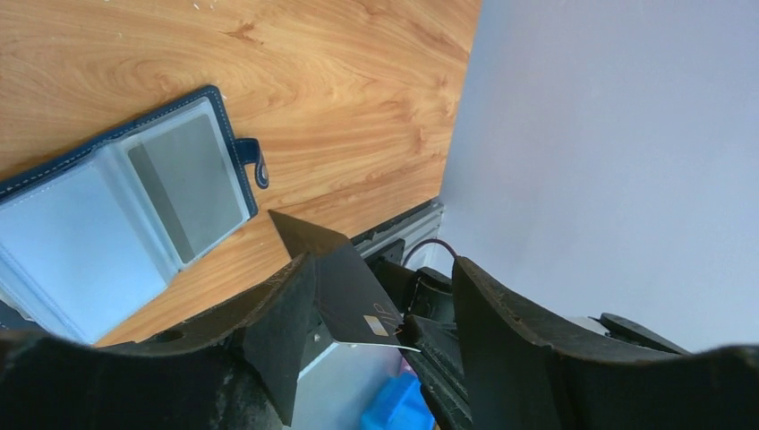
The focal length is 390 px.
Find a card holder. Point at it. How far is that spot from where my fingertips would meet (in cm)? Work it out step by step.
Where the fingertips would meet: at (382, 264), depth ≈ 14.9 cm
Card holder: at (117, 212), depth ≈ 20.5 cm
Ahead = object depth - fingertip depth = 20.5 - 14.9 = 5.6 cm
Right of the fingertips ≈ -14.2 cm
Down from the fingertips ≈ -2.1 cm
Straight-line distance = √(ahead² + right² + down²) = √(5.6² + (-14.2)² + (-2.1)²) = 15.4 cm
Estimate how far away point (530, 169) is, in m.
0.718
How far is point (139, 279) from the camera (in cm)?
22.7
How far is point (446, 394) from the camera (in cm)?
17.2
